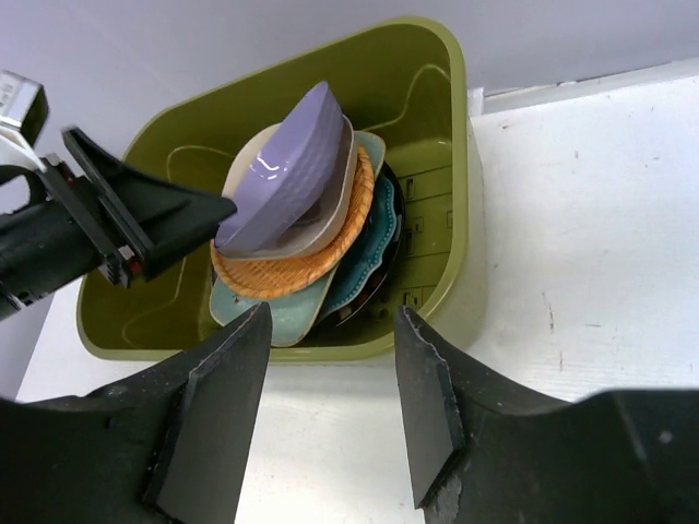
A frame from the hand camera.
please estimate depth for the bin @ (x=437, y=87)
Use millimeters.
379 millimeters.
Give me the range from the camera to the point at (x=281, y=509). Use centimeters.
42.0 centimeters.
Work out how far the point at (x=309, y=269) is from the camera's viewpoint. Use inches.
13.6 inches.
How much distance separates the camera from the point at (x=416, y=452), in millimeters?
105 millimeters.
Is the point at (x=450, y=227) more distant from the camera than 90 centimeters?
No.
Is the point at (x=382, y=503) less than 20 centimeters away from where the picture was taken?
No.
